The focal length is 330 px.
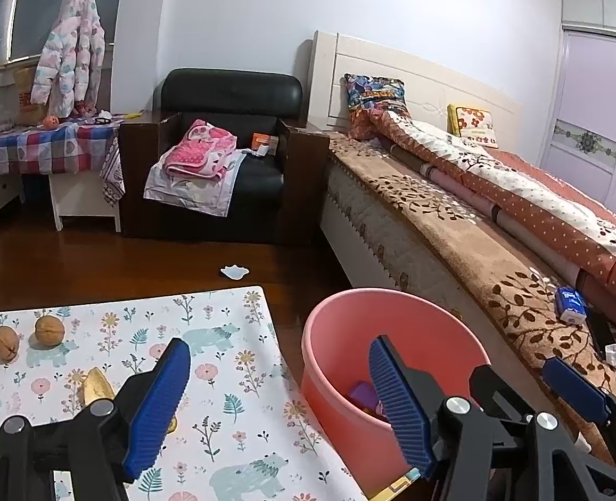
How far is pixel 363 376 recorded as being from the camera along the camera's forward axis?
47.7 centimetres

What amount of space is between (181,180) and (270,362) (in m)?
1.120

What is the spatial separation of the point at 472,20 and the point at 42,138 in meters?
2.825

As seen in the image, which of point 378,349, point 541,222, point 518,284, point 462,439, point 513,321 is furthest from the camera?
point 541,222

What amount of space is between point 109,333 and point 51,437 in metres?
0.301

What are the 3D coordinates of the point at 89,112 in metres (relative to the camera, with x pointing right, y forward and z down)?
(-1.166, 1.382, -0.765)

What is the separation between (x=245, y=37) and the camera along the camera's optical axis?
5.482 ft

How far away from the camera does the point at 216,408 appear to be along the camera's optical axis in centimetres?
27.0

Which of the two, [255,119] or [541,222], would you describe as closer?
[541,222]

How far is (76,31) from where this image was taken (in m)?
1.088

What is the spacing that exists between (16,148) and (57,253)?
569 millimetres

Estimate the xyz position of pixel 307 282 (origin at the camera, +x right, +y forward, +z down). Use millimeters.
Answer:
(-2, 1330, 130)

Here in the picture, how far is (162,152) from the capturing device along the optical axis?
4.211 ft

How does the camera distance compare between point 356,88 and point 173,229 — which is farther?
point 356,88

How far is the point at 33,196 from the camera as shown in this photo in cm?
153.6

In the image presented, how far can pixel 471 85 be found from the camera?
6.401 ft

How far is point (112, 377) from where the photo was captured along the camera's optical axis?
266 mm

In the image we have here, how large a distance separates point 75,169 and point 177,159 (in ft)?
1.670

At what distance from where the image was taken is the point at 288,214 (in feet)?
4.835

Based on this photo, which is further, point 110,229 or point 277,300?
point 110,229

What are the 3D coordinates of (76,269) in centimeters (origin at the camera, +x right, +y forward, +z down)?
(-96.9, 113.5, 7.7)

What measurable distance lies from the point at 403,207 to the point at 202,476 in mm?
803

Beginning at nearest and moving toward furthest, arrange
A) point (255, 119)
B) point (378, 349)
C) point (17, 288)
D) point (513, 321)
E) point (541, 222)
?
point (378, 349), point (513, 321), point (541, 222), point (17, 288), point (255, 119)
